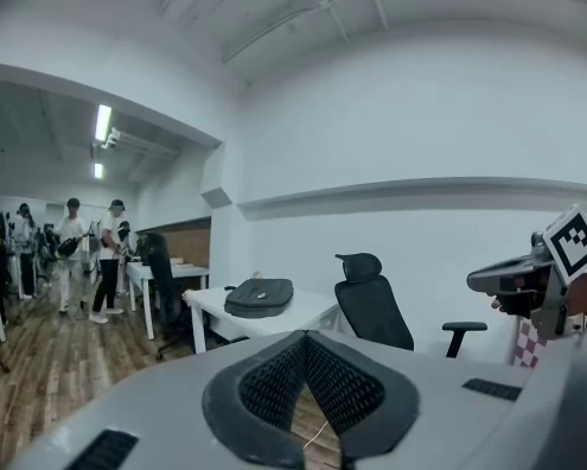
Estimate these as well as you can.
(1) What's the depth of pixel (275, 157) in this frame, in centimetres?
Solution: 150.1
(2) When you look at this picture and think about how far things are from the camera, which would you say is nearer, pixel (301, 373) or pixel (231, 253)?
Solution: pixel (301, 373)
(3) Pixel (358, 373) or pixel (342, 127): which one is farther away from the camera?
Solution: pixel (342, 127)
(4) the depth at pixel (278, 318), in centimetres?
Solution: 72.1
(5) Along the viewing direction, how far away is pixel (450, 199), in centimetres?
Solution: 87.7
